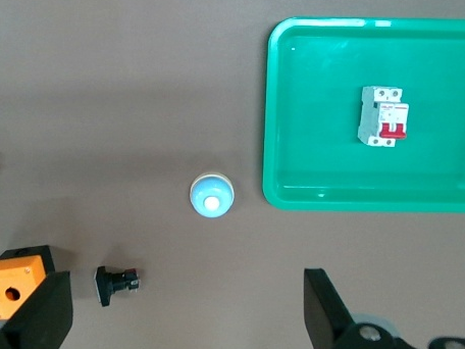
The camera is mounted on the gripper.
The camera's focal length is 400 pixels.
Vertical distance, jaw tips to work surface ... 40 cm
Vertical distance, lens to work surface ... 55 cm
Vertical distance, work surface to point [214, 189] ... 3 cm
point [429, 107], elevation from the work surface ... 0 cm
